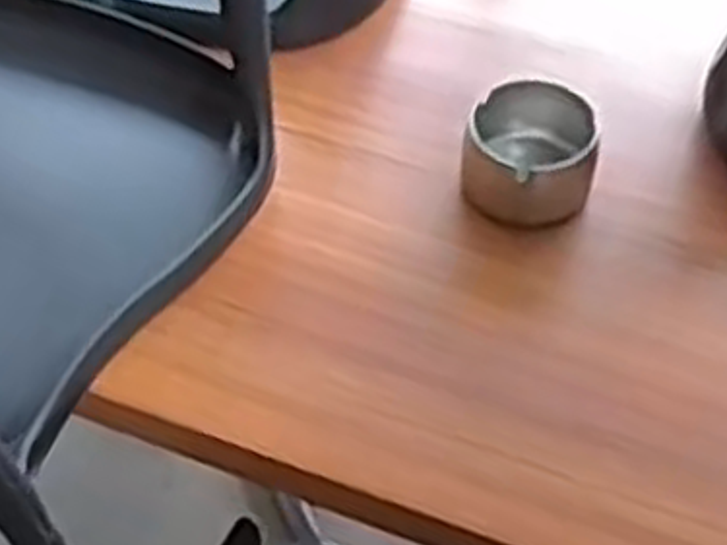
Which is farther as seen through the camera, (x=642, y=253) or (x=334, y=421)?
(x=642, y=253)

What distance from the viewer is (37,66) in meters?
0.939

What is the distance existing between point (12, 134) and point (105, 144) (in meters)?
0.067

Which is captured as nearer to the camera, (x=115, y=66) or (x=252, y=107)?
(x=252, y=107)

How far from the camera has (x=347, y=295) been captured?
827 mm

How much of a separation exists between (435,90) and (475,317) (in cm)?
18.7

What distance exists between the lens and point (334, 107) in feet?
2.970

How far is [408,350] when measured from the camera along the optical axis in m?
0.812

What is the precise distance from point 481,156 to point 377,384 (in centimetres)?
16.5

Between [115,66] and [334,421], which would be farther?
[115,66]

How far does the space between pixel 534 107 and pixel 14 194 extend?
349 mm

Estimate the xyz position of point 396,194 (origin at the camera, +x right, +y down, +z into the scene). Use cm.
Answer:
(2.0, -4.9, 87.3)

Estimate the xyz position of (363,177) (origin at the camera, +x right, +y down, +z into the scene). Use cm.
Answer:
(-0.1, -6.0, 87.4)

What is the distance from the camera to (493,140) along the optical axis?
863 mm

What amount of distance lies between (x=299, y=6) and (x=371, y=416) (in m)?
0.294

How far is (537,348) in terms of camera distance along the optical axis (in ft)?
2.703

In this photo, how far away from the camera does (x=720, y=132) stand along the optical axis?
0.879 metres

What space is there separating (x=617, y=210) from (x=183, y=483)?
798 mm

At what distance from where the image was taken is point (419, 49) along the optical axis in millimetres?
1007

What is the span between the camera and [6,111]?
93.2cm

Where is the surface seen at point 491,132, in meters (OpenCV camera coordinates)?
(0.080, -0.087, 0.863)
